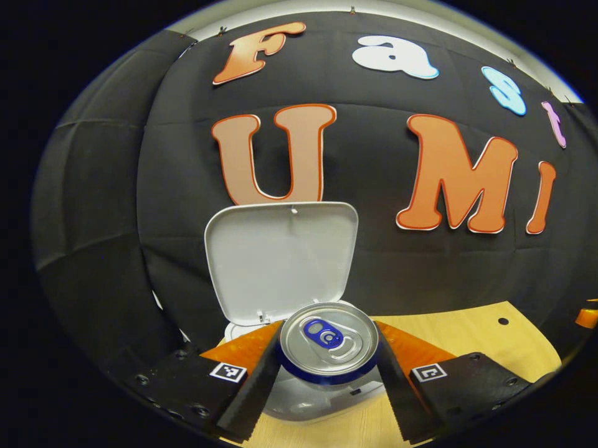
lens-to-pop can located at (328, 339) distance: 10.0 centimeters
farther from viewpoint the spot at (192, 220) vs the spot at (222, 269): the spot at (192, 220)
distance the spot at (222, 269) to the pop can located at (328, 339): 17.2 centimeters
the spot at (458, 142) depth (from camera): 33.1 centimeters
